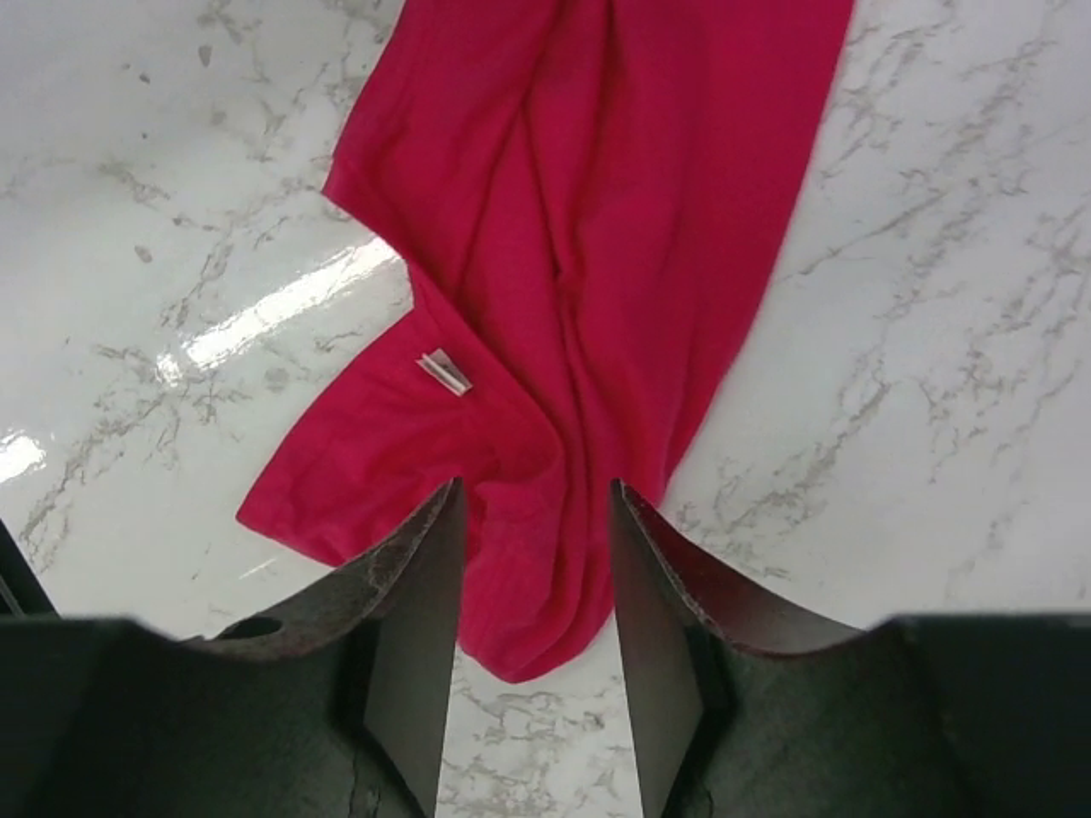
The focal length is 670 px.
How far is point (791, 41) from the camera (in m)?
0.322
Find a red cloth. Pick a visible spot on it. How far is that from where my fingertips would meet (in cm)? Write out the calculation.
Where the fingertips would meet: pixel (533, 503), depth ~ 14.9 cm
Red cloth: pixel (582, 169), depth ~ 31.9 cm
Forward = object depth - fingertip depth = 31.9 - 14.9 = 17.0 cm
Right of the fingertips ~ 2.1 cm
Down from the fingertips ~ -13.6 cm
Total distance = sqrt(forward**2 + right**2 + down**2) = sqrt(17.0**2 + 2.1**2 + (-13.6)**2) = 21.9 cm
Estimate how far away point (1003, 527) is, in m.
0.347
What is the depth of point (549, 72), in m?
0.319
